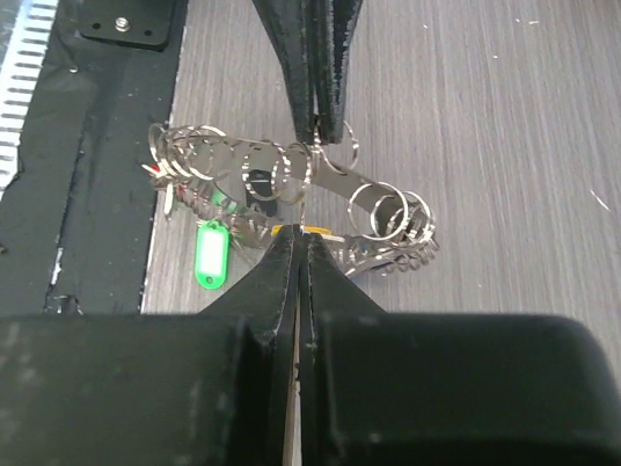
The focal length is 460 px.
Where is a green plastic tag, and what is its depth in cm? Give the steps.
Position in the image: (209, 254)
Edges: (195, 254), (230, 256)
Span in pixels = √((230 - 195)² + (256 - 254)²) = 35 px
Physical span ≈ 2.3 cm
Distance = focal length · physical span / span in pixels = 460 · 2.3 / 35 = 30.2 cm
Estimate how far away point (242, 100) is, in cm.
36.8
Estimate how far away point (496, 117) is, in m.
0.404
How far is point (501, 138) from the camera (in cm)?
39.8
